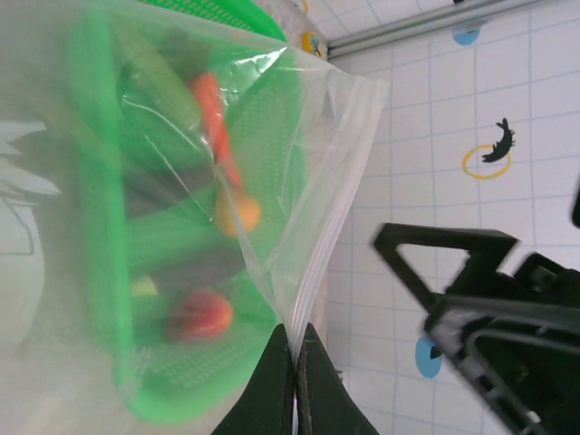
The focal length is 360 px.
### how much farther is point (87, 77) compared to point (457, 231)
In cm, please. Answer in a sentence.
The depth gap between point (457, 231) and the farther point (87, 77) is 11.0cm.

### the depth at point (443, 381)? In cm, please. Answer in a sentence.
The distance from the camera to point (443, 381) is 68.3cm.

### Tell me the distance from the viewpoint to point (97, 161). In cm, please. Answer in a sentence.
The distance from the camera to point (97, 161) is 30.8cm.

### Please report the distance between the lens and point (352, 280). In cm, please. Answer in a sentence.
Seen from the camera, point (352, 280) lies at a depth of 78.5cm.

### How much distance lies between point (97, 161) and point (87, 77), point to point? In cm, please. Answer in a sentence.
The direct distance between point (97, 161) and point (87, 77) works out to 7.0cm.

